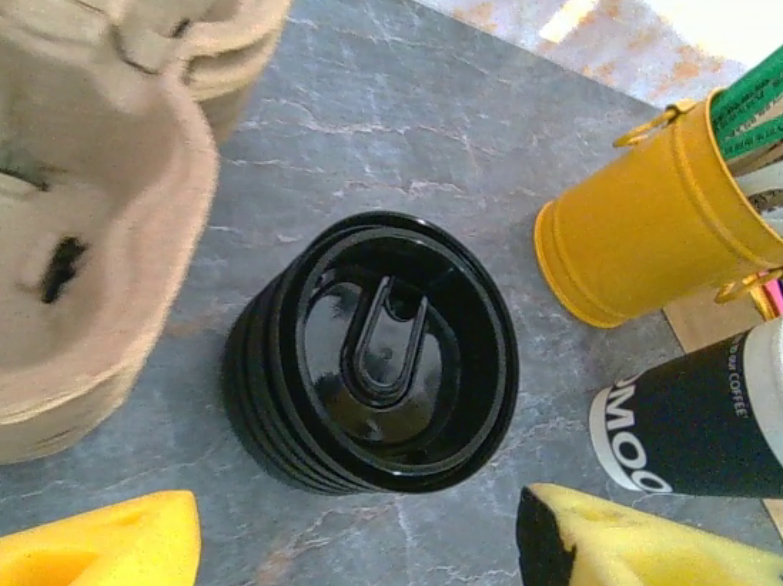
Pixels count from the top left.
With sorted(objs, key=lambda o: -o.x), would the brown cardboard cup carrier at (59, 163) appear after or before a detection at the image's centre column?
after

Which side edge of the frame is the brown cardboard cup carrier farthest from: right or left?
right

